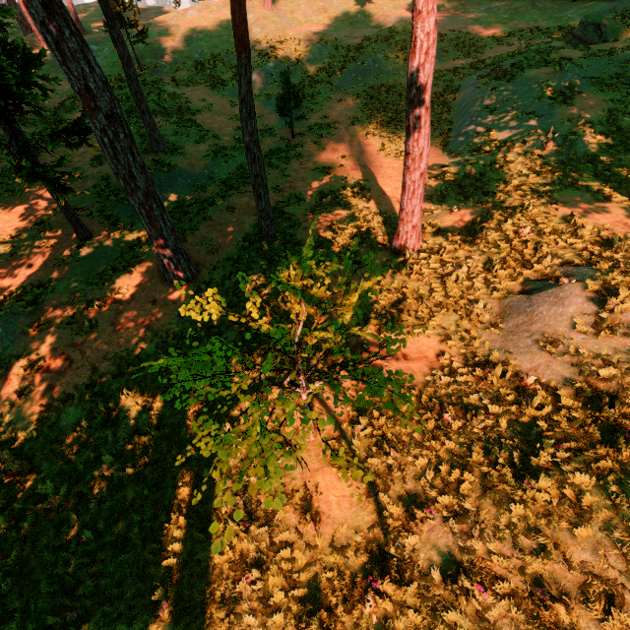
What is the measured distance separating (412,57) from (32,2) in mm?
8553

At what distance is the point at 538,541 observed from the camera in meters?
5.00

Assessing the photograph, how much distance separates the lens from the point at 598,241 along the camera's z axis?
9969 mm

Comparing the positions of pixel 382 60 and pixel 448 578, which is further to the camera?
pixel 382 60

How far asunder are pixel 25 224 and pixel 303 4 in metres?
39.7

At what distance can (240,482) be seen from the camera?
3.35 meters

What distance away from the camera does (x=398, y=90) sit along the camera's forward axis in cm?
2292

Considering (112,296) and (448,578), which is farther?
(112,296)

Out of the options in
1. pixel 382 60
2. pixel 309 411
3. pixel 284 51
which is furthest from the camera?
pixel 284 51

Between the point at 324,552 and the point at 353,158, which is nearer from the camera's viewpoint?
the point at 324,552

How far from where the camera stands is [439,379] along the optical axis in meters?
8.20

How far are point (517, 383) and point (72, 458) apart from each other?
36.8 ft

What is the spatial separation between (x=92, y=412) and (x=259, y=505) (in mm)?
5482

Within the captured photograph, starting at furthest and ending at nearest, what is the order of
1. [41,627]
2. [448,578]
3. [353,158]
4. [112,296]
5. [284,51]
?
[284,51]
[353,158]
[112,296]
[41,627]
[448,578]

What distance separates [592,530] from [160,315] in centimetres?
1209

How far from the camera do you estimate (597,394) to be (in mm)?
6699

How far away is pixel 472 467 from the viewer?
623 cm

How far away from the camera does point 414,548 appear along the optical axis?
19.4 feet

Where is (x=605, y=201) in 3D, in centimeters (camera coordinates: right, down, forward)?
(1041, -407, 1127)

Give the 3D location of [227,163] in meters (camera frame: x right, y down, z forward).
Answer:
(-5.04, -8.75, 18.23)

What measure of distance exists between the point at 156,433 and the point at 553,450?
29.5 feet

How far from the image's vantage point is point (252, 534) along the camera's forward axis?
262 inches

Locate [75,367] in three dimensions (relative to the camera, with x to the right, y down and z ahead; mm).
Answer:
(-7514, 1651, 9875)
